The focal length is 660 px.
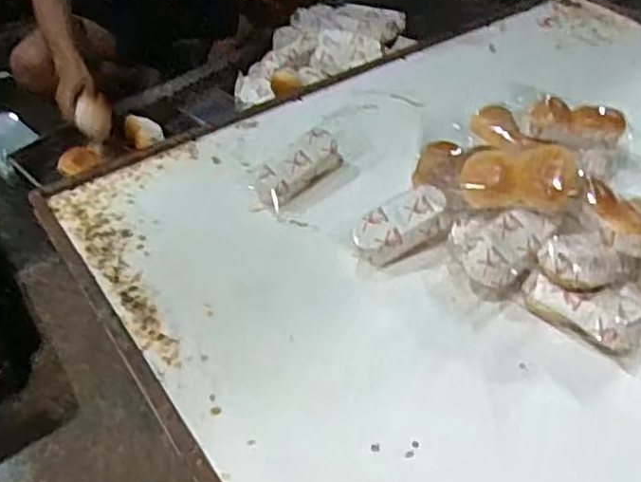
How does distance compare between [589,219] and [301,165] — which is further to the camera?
[301,165]

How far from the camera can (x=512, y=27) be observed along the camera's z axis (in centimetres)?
143.6

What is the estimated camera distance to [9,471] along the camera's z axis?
1046 millimetres

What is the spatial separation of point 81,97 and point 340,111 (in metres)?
0.48

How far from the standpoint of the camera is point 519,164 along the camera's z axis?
85.8 cm

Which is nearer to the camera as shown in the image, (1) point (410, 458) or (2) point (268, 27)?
(1) point (410, 458)

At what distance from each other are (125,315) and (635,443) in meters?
0.61

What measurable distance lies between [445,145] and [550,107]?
167 mm

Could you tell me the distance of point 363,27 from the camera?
4.804 ft

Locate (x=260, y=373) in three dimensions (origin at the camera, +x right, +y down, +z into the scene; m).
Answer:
(-0.072, 0.158, 0.789)

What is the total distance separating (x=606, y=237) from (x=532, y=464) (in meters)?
0.30

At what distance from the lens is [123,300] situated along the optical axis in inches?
33.94

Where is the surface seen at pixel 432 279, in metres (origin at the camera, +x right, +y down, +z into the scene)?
(0.147, 0.050, 0.868)

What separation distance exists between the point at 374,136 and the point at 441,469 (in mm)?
587

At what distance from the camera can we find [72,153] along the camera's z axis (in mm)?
1284

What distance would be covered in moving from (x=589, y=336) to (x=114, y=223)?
0.66 metres

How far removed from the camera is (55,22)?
128.9 centimetres

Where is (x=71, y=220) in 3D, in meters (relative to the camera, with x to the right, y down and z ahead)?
(-0.369, -0.030, 0.980)

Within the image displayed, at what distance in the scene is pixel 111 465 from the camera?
1022 millimetres

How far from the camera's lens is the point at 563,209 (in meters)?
0.84

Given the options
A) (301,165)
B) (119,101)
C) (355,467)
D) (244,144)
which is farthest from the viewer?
(119,101)

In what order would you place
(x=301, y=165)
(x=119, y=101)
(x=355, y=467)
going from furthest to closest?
(x=119, y=101), (x=301, y=165), (x=355, y=467)

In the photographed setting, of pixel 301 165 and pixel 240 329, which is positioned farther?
pixel 301 165
